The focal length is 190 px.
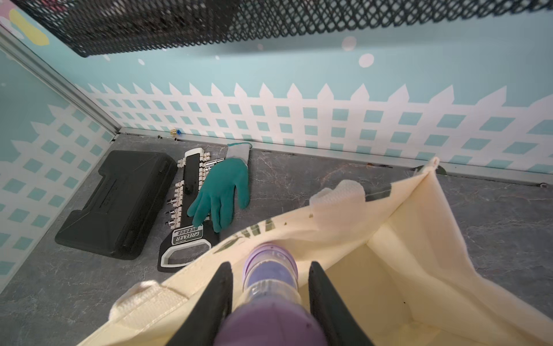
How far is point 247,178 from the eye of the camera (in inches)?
17.62

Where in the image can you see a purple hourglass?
(269, 284)

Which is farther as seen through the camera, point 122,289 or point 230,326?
point 122,289

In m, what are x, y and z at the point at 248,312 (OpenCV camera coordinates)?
(-0.008, 0.043, 0.063)

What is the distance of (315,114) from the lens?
16.02 inches

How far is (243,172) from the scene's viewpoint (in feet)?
1.478

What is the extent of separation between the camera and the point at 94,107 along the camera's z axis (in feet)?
2.119

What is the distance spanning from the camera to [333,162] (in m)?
0.441

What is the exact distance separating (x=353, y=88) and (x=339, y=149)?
6.44 inches

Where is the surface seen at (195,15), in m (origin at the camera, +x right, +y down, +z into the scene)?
(-0.051, -0.096, 0.129)

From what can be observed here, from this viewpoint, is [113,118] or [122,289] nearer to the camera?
[122,289]

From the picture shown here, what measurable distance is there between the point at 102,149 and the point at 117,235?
48.2 centimetres

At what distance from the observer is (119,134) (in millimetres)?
666

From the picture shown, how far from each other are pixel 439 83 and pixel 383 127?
10.9 centimetres

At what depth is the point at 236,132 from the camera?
54.4cm

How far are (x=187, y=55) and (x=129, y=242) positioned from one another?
1.227ft

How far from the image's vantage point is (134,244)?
415 mm

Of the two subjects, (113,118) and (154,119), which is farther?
(113,118)
